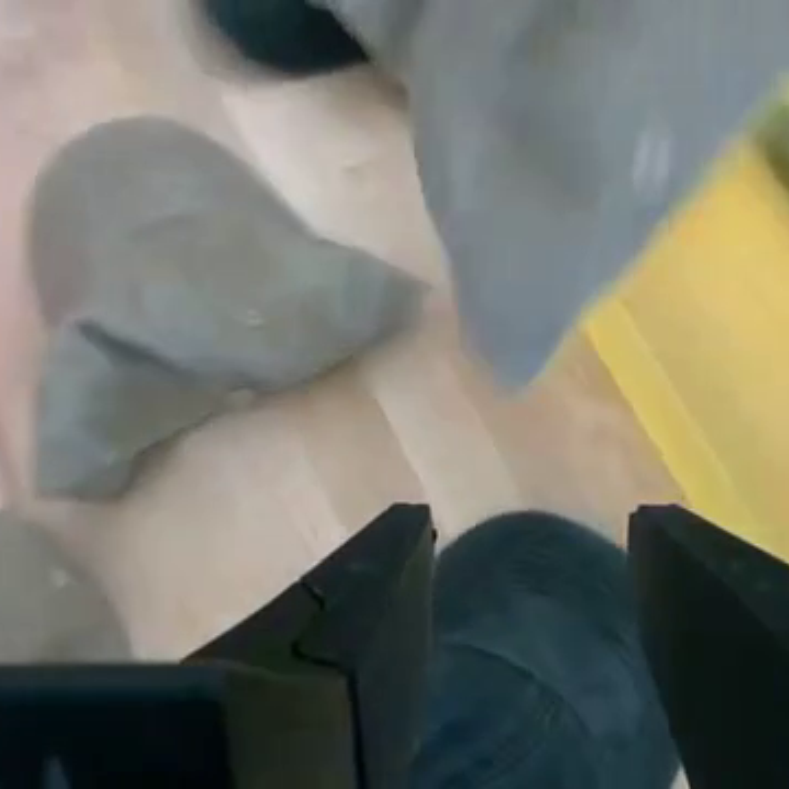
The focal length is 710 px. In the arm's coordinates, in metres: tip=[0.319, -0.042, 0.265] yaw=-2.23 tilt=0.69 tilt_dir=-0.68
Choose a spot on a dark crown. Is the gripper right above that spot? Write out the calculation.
Dark crown: pixel (538, 636)
Spot straight below the gripper: (472, 603)
Offset right in the picture: about 0.029 m
Offset up in the picture: about -0.015 m
Picture right, in the arm's axes = (cos(yaw), sin(yaw)) = (cos(-2.23), sin(-2.23)) = (-0.612, -0.790)
Picture up, in the arm's axes = (-sin(yaw), cos(yaw)) = (0.790, -0.612)
Move = offset right * picture right + offset up * picture up = 0.029 * (-0.612, -0.790) + (-0.015) * (0.790, -0.612) = (-0.030, -0.014) m
Target = tip + move = (0.319, -0.042) + (-0.030, -0.014) = (0.289, -0.056) m
Distance to move = sqrt((-0.030)^2 + (-0.014)^2) = 0.033 m
Lined up (within 0.02 m)? 0.033 >= 0.02, so no
